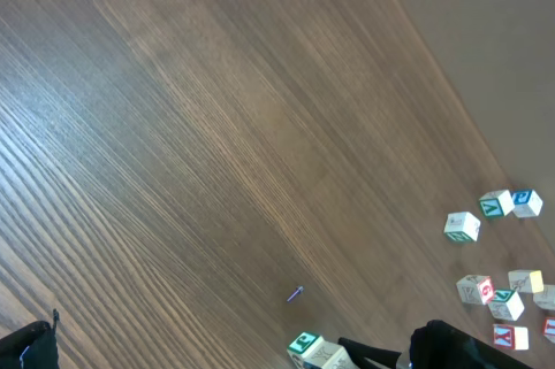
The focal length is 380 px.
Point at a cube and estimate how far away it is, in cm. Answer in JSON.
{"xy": [498, 205], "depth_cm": 53.2}
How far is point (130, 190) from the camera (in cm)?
33.4
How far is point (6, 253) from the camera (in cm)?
28.7
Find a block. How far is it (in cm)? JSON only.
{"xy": [474, 286], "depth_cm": 48.8}
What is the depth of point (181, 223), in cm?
35.0
